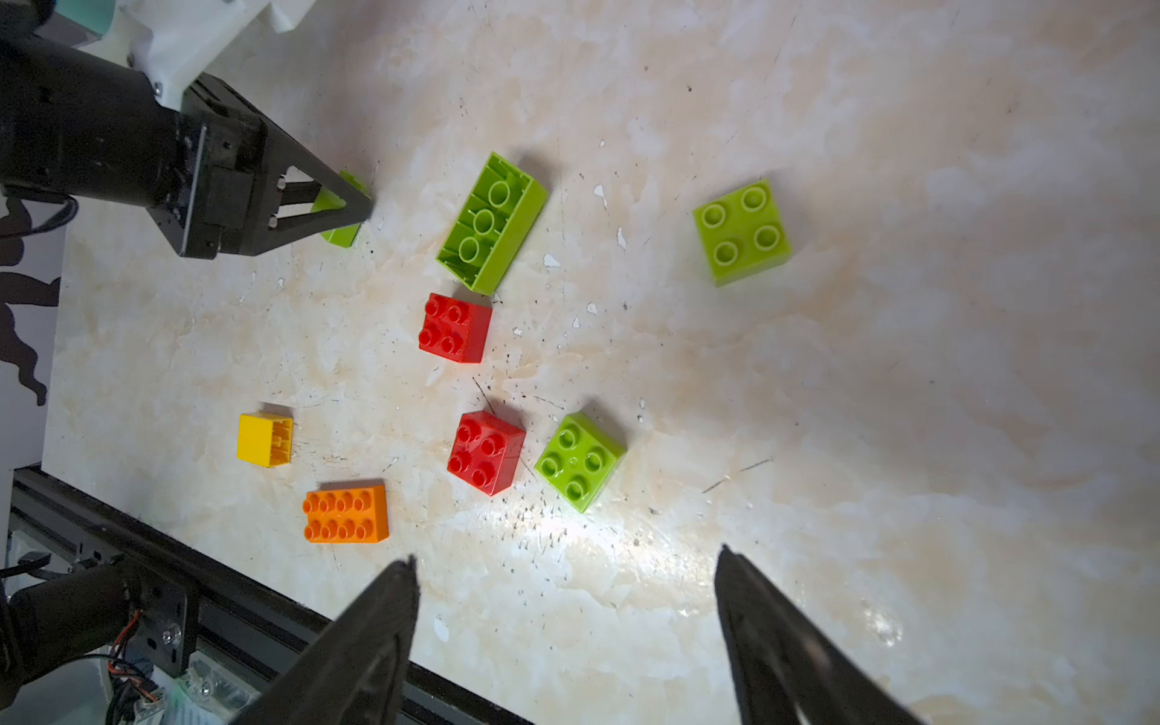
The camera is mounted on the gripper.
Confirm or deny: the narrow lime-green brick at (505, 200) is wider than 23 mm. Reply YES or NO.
YES

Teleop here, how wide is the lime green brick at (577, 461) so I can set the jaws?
31 mm

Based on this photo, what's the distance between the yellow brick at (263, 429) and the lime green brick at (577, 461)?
246 mm

